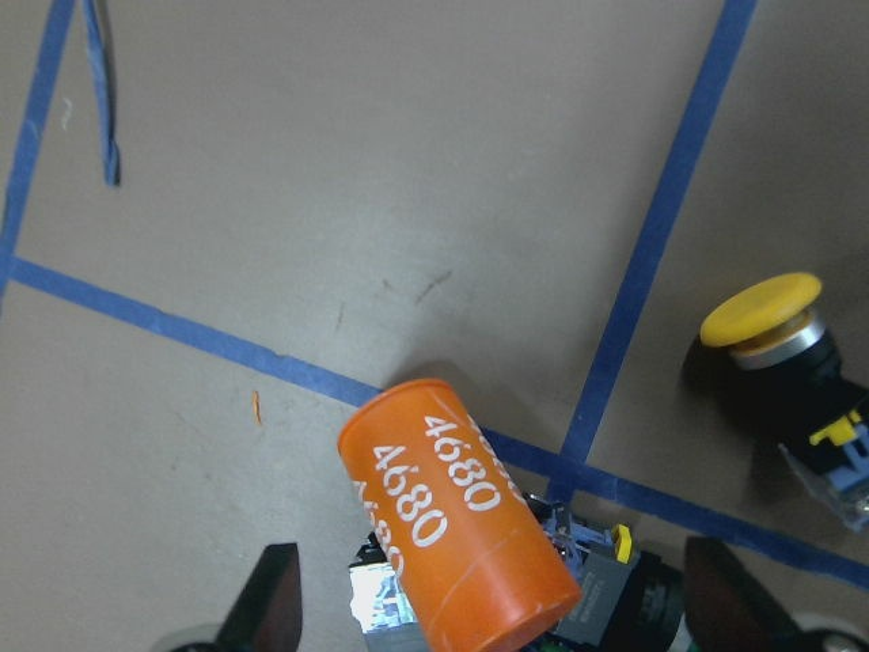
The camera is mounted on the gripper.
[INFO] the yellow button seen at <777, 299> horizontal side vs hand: Right.
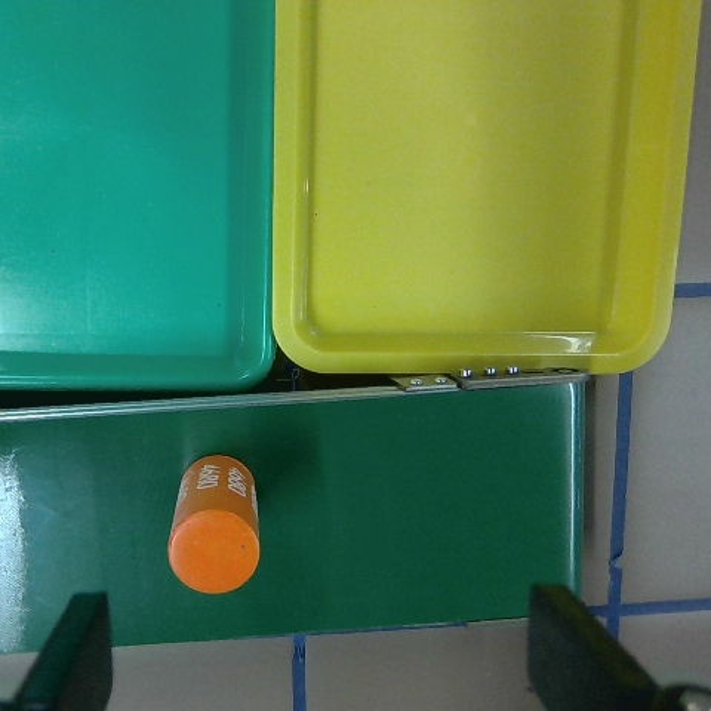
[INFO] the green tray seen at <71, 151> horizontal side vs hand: Left.
